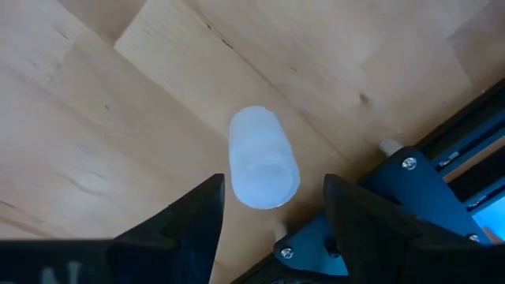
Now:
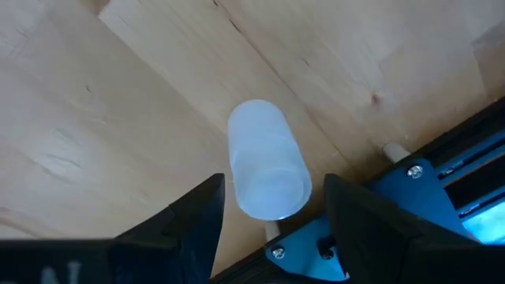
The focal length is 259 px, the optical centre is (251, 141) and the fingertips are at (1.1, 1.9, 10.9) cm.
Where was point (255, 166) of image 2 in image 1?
[248, 159]
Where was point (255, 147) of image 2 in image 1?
[248, 144]
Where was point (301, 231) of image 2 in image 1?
[305, 230]
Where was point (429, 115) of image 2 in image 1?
[420, 110]
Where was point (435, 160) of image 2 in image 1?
[430, 152]
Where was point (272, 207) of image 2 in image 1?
[266, 196]
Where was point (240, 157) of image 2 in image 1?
[237, 153]
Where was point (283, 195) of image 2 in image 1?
[274, 185]
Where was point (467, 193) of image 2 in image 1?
[469, 184]
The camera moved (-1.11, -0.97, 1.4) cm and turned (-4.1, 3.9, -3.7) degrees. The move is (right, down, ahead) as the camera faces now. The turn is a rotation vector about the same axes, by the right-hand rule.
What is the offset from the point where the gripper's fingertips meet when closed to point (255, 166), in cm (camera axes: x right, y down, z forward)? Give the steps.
In image 1: (248, 159)
Lens distortion: small
Corrected for the turn = (248, 159) rotated by (4.1, -3.9, 3.7) degrees = (230, 140)
Disparity in y = 140 - 166 = -26 px
Pixels from centre = 140 - 141 = -1 px
Depth = (focal length * move down - pixels from centre * move ahead) / disparity = (259 * (-0.97) - (-1) * 1.4) / (-26) = (-251.23 - (-1.4)) / (-26) = -249.83 / (-26) = 9.6 cm
Right of the camera = (x - centre x) * depth / focal length = (255 - 251) * 9.6 / 259 = 0.1 cm
Down from the camera = (y - centre y) * depth / focal length = (166 - 141) * 9.6 / 259 = 0.9 cm
Offset = (right, down, depth) - fingertips = (0.1, 0.9, 9.6) - (1.1, 1.9, 10.9) = (-1.0, -1.0, -1.3) cm
If I closed now, would that point be between the fingertips? maybe
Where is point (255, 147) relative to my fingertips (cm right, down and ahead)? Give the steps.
In image 1: (248, 144)
Lens distortion: small
Corrected for the turn = (248, 144) rotated by (4.1, -3.9, 3.7) degrees = (231, 125)
Disparity in x = 231 - 255 = -24 px
Pixels from centre = 231 - 251 = -20 px
Depth = (focal length * move right - pixels from centre * move ahead) / disparity = (259 * (-1.11) - (-20) * 1.4) / (-24) = (-287.49 - (-28)) / (-24) = -259.49 / (-24) = 10.8 cm
Right of the camera = (x - centre x) * depth / focal length = (255 - 251) * 10.8 / 259 = 0.2 cm
Down from the camera = (y - centre y) * depth / focal length = (147 - 141) * 10.8 / 259 = 0.3 cm
Offset = (right, down, depth) - fingertips = (0.2, 0.3, 10.8) - (1.1, 1.9, 10.9) = (-0.9, -1.6, -0.1) cm
If I closed now, would that point be between the fingertips? maybe
